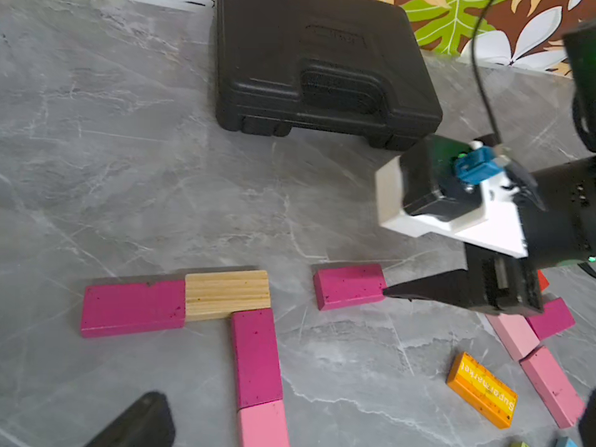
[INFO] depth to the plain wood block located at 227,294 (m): 0.332
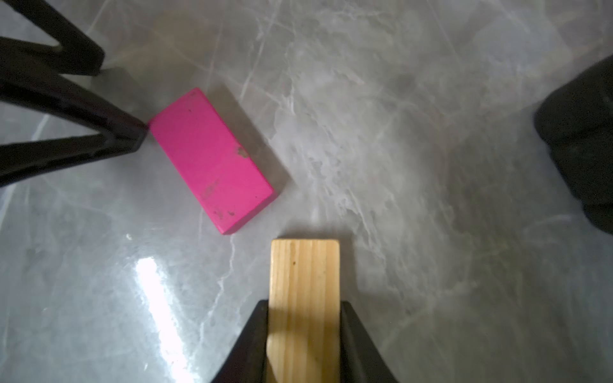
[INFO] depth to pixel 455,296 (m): 0.102
